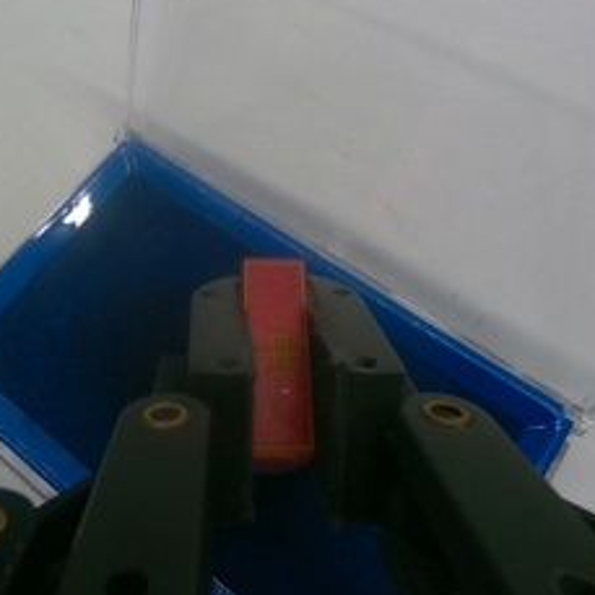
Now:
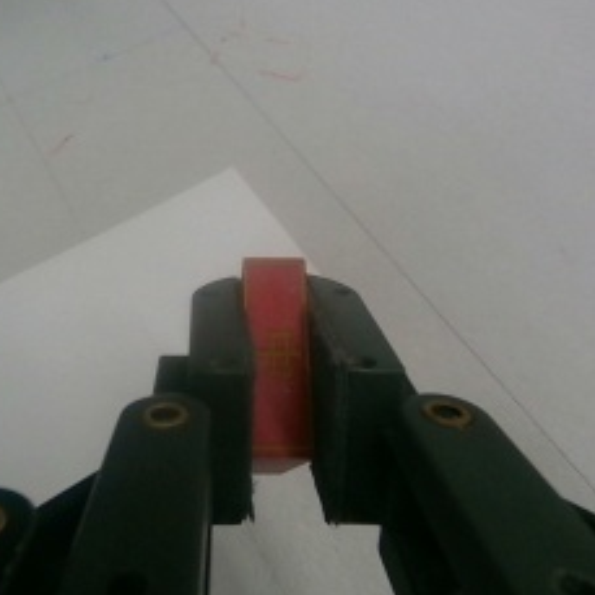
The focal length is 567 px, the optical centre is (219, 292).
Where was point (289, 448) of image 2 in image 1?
on the gripper
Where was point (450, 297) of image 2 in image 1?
out of view
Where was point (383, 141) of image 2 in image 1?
out of view
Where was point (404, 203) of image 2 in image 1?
out of view
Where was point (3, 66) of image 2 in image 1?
out of view
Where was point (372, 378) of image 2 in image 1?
on the gripper
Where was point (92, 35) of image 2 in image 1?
out of view
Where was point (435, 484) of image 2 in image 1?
on the gripper
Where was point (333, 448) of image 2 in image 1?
on the gripper
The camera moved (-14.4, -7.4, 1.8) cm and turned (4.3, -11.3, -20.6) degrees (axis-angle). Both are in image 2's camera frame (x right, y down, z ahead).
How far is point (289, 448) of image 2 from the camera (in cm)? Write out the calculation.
Match in image 1: it moves with the camera, so can't triangulate
Depth ≈ 8.7 cm
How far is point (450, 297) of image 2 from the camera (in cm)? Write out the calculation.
Match in image 1: out of view, so can't triangulate
Depth ≈ 19.4 cm
